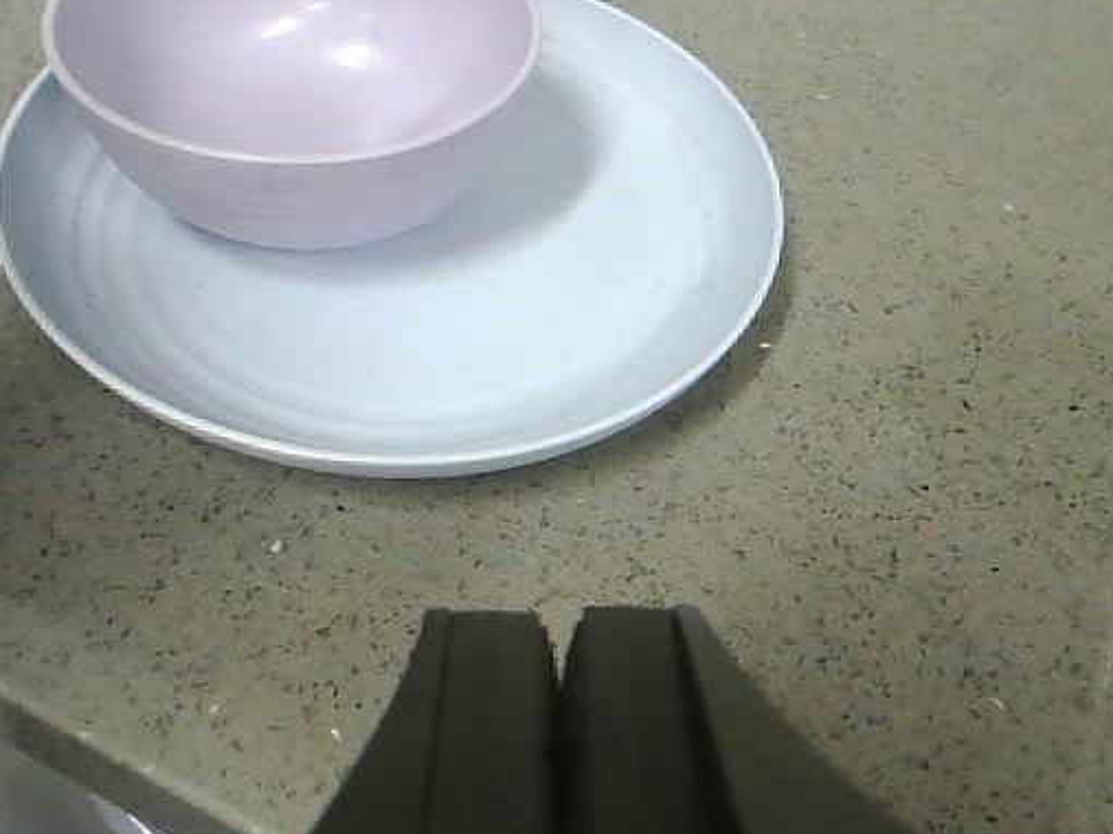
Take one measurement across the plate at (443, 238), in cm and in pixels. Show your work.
Real size ≈ 20.8 cm
Edges: (32, 314), (775, 177)
Apparent size = √((775 − 32)² + (314 − 177)²) = 756 px
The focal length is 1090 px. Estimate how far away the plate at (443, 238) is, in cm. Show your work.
Depth = focal length × real size / apparent size = 1090 × 20.8 / 756 = 30.0 cm
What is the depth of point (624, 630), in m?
0.106
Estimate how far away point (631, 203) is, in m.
0.349
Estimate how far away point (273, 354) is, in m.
0.292
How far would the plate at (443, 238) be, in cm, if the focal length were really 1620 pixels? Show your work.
Depth = focal length × real size / apparent size = 1620 × 20.8 / 756 = 44.6 cm
